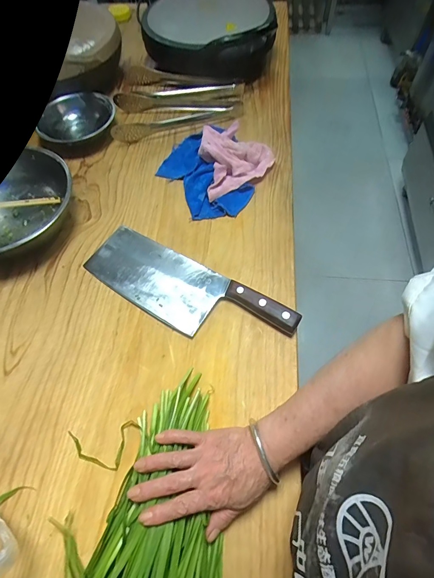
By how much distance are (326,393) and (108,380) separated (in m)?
0.288

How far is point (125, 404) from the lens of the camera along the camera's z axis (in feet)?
1.441

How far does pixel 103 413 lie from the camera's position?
0.435 metres

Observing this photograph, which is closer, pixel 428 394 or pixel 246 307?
pixel 428 394

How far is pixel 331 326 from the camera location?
1.735 meters

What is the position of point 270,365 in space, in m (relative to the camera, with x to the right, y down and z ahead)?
(0.072, 0.104, 0.453)

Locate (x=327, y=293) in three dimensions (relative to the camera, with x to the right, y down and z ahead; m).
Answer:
(0.535, 0.022, 1.613)

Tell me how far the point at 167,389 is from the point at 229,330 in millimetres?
119

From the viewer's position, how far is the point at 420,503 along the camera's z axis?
170 mm

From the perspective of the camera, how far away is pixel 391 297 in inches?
62.62

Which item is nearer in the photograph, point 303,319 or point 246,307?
point 246,307

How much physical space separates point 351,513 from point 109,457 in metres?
0.298

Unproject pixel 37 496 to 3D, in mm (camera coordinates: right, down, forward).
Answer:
(-213, 245, 394)

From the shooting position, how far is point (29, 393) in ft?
1.500

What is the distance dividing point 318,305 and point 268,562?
55.39 inches

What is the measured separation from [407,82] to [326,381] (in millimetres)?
2093

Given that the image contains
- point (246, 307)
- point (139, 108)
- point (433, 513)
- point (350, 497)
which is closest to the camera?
point (433, 513)

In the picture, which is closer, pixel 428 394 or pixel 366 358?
pixel 428 394

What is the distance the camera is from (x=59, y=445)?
419 millimetres

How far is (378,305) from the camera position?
164.0cm

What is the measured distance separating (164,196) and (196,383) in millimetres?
353

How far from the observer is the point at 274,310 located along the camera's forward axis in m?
0.470

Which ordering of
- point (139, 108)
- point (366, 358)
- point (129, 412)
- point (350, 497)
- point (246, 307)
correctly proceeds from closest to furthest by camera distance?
point (350, 497), point (366, 358), point (129, 412), point (246, 307), point (139, 108)
